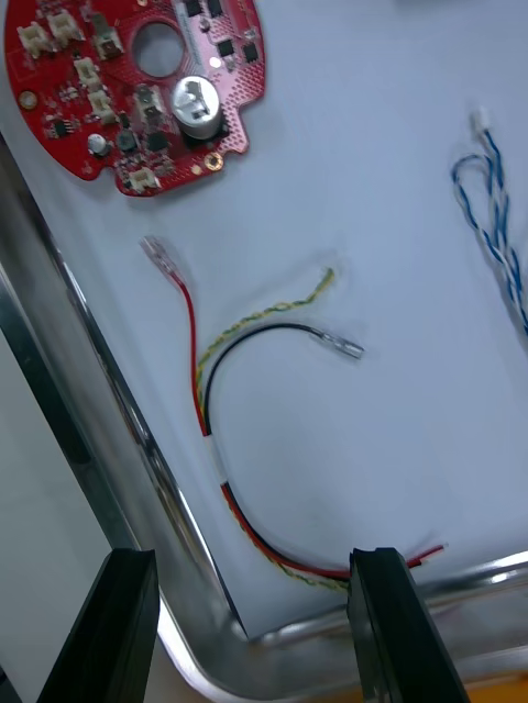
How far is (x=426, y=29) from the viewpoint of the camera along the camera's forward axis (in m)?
0.146

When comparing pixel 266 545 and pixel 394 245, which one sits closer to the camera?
pixel 394 245

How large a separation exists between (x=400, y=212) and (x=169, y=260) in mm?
90

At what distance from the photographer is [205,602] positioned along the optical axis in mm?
196

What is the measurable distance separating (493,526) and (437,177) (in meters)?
0.143

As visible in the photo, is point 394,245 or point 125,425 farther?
point 125,425

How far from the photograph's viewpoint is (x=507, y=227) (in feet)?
0.513

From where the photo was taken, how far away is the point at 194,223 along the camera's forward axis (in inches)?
6.66

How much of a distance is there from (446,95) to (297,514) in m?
0.174

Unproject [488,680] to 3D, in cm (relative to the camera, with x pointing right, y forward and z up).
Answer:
(8.8, 16.2, -12.5)

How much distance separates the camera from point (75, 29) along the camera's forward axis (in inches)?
5.85

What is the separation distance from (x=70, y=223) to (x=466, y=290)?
157mm

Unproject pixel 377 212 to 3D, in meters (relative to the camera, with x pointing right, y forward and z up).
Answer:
(0.046, 0.161, 0.051)

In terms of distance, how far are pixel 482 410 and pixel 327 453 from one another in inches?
2.52

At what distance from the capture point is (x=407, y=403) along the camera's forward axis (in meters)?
0.175

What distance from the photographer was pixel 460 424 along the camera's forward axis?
0.174 meters

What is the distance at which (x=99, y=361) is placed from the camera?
18.0 centimetres

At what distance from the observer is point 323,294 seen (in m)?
0.169

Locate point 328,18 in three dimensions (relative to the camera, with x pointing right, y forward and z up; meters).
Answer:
(0.026, 0.149, 0.116)

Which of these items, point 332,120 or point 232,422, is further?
point 232,422

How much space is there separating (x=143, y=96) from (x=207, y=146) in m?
0.028
